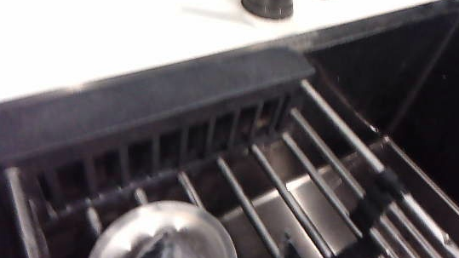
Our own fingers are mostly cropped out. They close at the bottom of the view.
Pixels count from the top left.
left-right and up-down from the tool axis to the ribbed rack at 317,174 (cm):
right 5; down 13
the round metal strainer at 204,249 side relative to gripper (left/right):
left
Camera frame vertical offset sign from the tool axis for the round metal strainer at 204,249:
down
